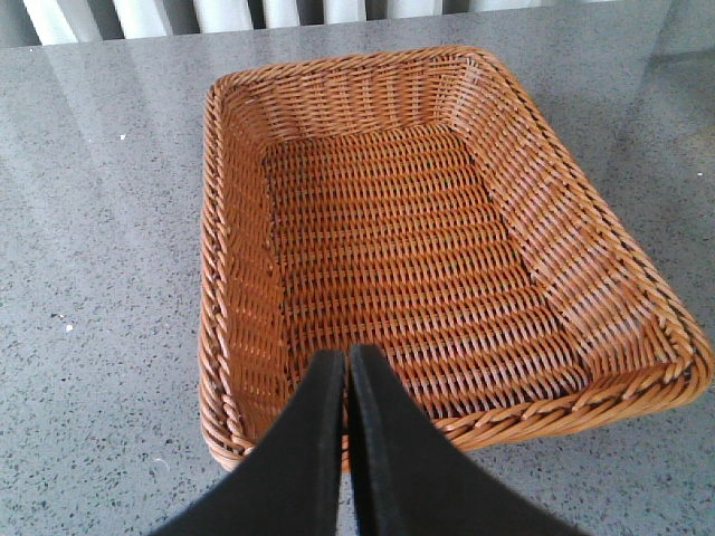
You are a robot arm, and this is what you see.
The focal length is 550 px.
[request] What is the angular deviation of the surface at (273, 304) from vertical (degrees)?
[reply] 27 degrees.
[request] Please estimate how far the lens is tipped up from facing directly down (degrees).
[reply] 41 degrees.
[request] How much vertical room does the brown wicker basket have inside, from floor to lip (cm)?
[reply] 5.5 centimetres.
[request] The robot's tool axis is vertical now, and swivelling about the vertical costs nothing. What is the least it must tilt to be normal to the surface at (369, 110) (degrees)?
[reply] 61 degrees.
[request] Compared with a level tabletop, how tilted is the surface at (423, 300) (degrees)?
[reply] 1 degree.
